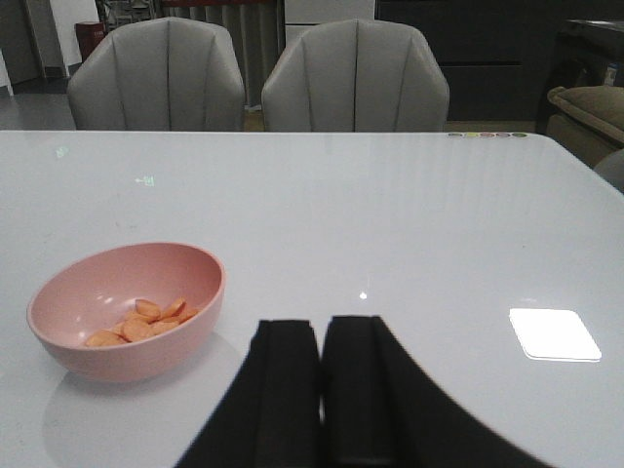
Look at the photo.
From where this photo was taken, how far away is the point at [315, 48] in mm?

1269

How much farther away does the point at [405, 219] sit than the bowl at [127, 310] in mm?

184

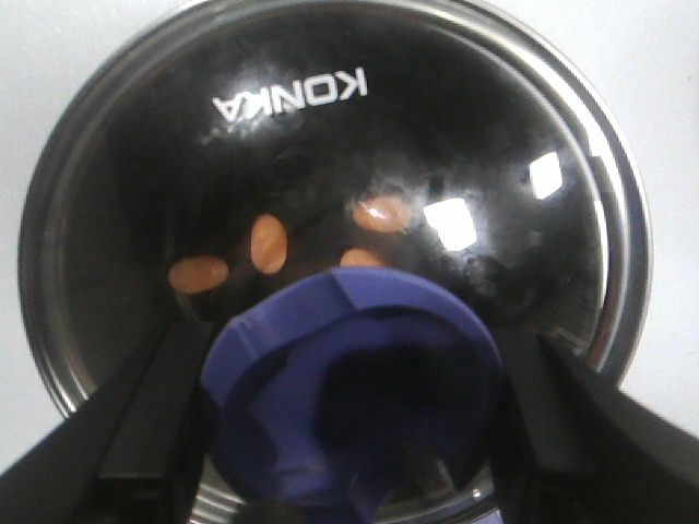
From where this photo was taken, how far away is the ham at [267, 241] in mm?

236

How much farther away does the point at [360, 264] sit than the blue knob at [350, 397] in mm?

141

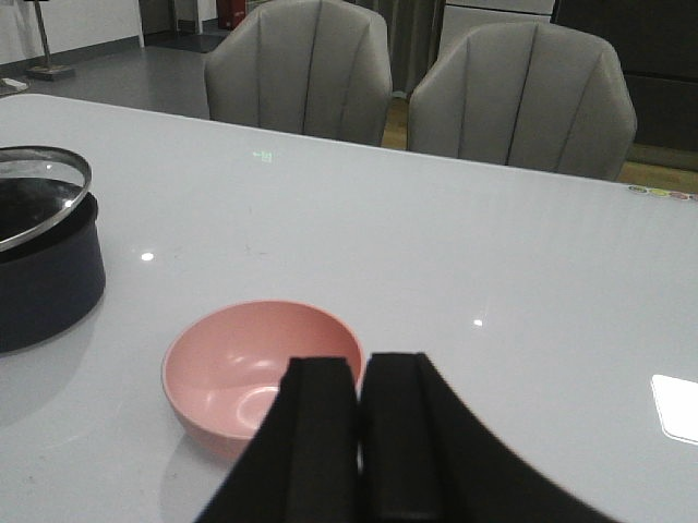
From where this photo was taken, how far away is the bowl at [262, 369] in mm?

409

How much farther away does the point at [231, 108] sit than the point at [55, 263] in mm?

952

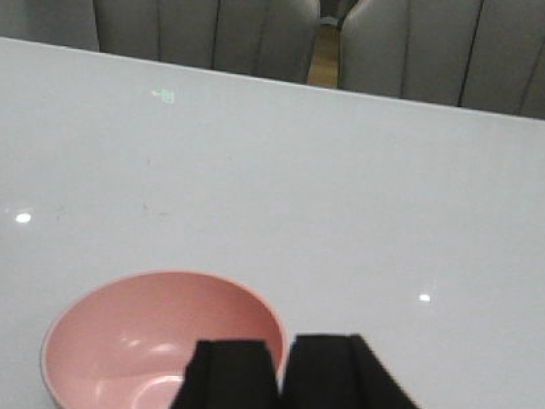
From where this photo was taken, how far away is the pink bowl at [164, 350] in mm?

410

How much farther away does the point at [318, 131] sit than the point at [81, 185] in mm?

153

